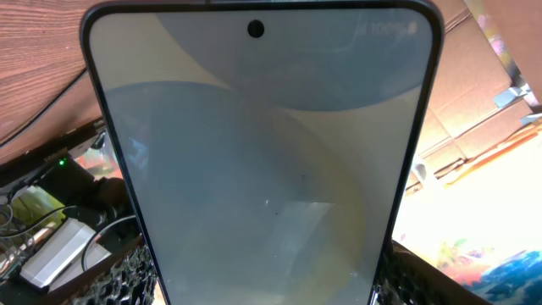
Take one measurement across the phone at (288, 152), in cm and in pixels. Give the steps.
Actual size ≈ 7.7 cm
Edge pixels: (116, 154), (413, 152)
Size in the image = √((413 - 116)² + (154 - 152)²) = 297 px
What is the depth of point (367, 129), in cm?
6.8
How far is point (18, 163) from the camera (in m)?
0.39
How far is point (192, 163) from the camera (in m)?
0.07
